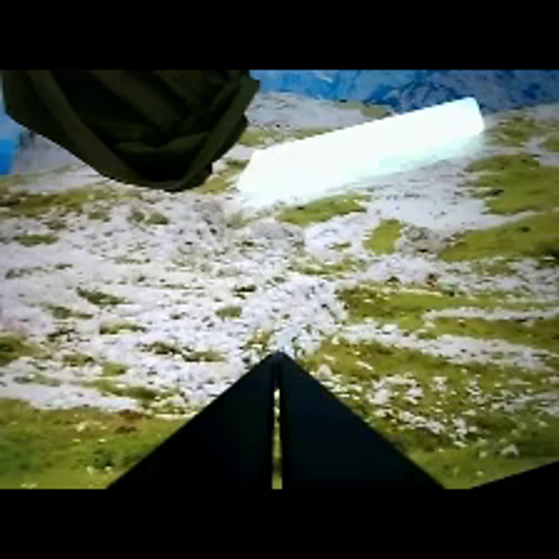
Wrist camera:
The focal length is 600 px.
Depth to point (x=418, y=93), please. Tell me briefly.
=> Estimated at 562 millimeters.
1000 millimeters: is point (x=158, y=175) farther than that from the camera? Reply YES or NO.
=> NO
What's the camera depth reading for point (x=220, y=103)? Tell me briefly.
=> Close to 494 millimeters.
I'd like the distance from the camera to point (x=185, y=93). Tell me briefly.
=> Estimated at 497 millimeters.
